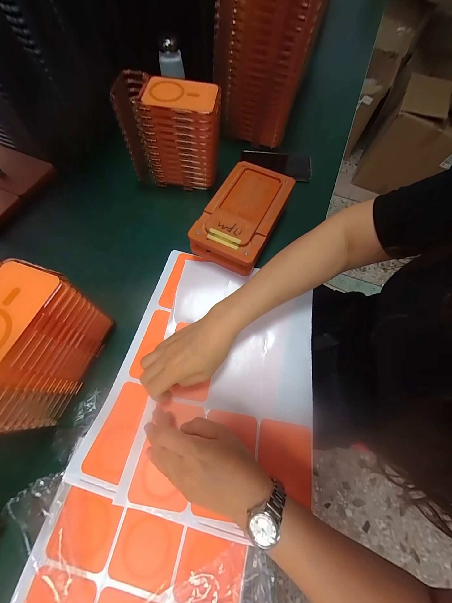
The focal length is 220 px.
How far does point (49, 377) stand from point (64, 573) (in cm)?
20.6

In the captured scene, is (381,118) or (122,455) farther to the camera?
(381,118)

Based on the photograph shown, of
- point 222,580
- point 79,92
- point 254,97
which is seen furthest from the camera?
point 79,92

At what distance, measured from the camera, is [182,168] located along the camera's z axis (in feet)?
1.386

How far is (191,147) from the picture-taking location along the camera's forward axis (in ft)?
1.249

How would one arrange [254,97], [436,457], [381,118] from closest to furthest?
[436,457], [254,97], [381,118]

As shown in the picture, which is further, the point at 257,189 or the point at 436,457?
the point at 257,189

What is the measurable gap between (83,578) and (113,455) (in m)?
0.110

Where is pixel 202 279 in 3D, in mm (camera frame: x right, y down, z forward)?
(-41, -39, 376)

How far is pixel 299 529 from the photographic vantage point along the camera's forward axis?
0.218m

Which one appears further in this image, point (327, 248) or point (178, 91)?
point (178, 91)

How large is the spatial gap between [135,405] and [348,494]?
1.063m

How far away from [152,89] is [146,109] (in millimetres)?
39

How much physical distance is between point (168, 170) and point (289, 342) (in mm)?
400

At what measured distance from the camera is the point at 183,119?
0.338 m

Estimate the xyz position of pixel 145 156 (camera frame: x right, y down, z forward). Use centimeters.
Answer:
(-15.1, -27.3, 40.5)

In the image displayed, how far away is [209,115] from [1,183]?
465 mm

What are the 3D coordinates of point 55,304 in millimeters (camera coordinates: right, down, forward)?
(-185, 3, 233)

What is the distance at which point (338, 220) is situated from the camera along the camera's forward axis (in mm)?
283

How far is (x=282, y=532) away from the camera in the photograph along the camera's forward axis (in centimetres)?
21.7

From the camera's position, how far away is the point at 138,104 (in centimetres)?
32.7

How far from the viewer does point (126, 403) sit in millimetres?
305

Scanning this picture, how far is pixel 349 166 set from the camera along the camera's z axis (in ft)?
5.371
